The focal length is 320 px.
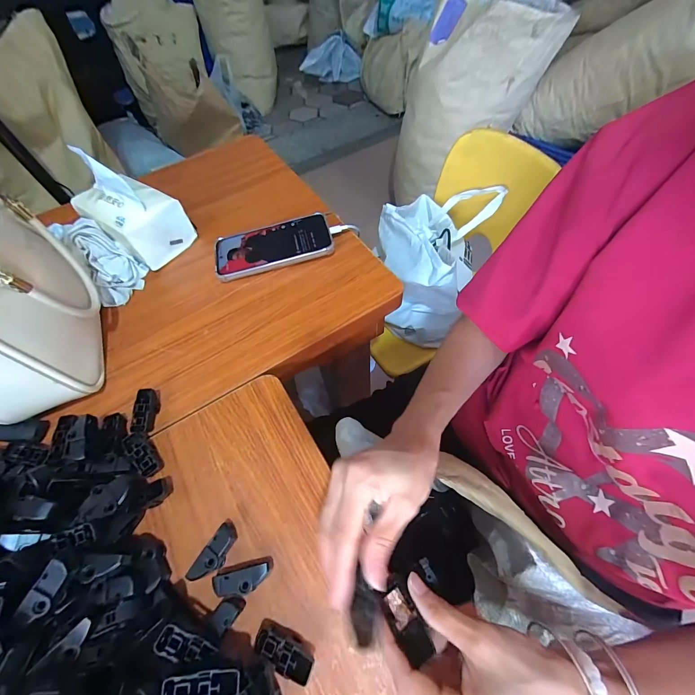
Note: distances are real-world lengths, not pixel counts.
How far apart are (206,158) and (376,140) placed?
146.9cm

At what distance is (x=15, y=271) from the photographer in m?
0.28

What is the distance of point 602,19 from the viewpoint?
1406 millimetres

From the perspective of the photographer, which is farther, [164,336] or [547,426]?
[164,336]

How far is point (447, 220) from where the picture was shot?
27.12 inches

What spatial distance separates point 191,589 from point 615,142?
0.45m

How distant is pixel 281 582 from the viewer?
0.27 metres

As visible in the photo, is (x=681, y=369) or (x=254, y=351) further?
(x=254, y=351)

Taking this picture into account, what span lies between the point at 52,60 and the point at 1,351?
1121mm

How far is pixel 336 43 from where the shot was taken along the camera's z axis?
1663 mm

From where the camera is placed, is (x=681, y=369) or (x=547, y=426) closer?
(x=681, y=369)

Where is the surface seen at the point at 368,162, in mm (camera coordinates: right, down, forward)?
(100, -872, 1498)

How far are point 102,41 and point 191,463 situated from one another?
2.21m

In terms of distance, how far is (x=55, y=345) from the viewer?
32.8 cm

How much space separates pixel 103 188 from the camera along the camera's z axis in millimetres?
428

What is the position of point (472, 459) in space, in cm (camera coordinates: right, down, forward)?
(15.5, 13.9, 39.6)

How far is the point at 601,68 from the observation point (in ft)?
2.77

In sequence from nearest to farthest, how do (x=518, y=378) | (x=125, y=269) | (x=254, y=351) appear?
(x=518, y=378) < (x=254, y=351) < (x=125, y=269)

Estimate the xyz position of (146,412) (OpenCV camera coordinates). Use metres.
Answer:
(-0.215, 0.069, 0.340)

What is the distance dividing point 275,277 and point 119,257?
0.22 metres

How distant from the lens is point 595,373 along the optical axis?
0.721ft

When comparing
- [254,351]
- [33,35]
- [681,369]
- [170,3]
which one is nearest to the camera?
[681,369]

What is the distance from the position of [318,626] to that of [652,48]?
52.25 inches
